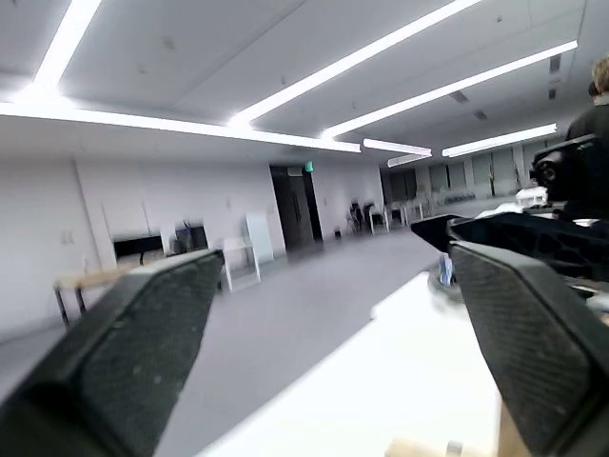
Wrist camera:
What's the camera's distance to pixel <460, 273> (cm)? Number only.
9.3
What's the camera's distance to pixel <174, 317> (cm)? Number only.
6.9
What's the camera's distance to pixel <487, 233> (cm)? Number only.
19.9
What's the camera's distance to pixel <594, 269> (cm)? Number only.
15.8
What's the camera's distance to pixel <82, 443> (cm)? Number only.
4.8
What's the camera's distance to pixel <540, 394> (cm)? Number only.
6.1
